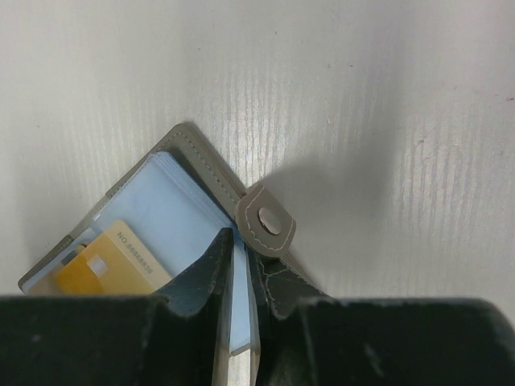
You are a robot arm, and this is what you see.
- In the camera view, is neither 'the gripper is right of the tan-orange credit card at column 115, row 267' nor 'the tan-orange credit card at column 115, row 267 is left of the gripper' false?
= yes
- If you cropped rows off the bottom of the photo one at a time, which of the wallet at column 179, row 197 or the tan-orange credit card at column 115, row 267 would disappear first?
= the tan-orange credit card
